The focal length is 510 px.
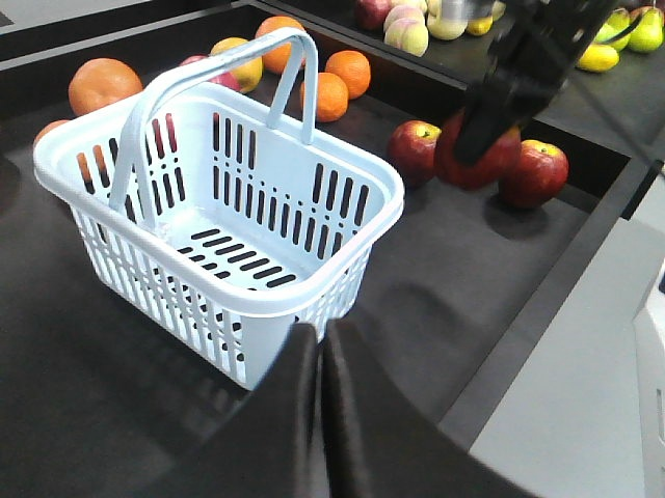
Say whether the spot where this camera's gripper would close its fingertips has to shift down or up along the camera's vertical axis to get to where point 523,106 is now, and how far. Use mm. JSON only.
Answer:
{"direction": "up", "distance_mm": 128}

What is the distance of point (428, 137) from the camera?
24.30 inches

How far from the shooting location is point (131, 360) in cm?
46.1

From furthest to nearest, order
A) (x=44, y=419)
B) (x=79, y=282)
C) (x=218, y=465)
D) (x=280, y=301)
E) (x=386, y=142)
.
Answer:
(x=386, y=142), (x=79, y=282), (x=44, y=419), (x=280, y=301), (x=218, y=465)

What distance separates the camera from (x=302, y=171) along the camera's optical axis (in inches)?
19.32

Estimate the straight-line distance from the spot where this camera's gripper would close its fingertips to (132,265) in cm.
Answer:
33.7

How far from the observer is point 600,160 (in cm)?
66.6

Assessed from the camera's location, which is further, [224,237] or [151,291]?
[224,237]

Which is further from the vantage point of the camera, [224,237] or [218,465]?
[224,237]

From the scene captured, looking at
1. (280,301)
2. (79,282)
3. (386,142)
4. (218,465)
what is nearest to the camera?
(218,465)

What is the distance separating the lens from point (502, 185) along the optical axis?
2.110 feet

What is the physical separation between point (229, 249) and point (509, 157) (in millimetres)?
301

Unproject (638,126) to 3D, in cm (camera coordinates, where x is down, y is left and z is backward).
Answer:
(-17.1, -52.8, -86.5)

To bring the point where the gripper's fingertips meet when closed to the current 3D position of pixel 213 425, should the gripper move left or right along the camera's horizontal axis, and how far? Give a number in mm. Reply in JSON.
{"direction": "left", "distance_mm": 86}

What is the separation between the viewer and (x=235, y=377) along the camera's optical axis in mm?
418

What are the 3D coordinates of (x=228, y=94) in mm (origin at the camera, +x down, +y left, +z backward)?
(-132, 91, -510)

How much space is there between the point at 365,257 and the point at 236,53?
0.636ft

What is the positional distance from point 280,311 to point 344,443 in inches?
9.81

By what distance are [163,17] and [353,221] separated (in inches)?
28.06

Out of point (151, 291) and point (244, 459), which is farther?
point (151, 291)

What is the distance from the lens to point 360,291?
1.734ft

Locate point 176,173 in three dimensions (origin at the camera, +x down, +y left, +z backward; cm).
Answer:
(-6.2, 16.3, -58.4)

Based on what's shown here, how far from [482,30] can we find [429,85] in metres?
0.45

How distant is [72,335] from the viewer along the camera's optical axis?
0.48 m

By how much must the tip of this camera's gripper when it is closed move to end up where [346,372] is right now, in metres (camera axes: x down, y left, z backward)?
(-0.004, -0.004, 0.029)

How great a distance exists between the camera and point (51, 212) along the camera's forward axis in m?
0.61

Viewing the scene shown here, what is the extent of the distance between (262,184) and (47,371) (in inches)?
10.25
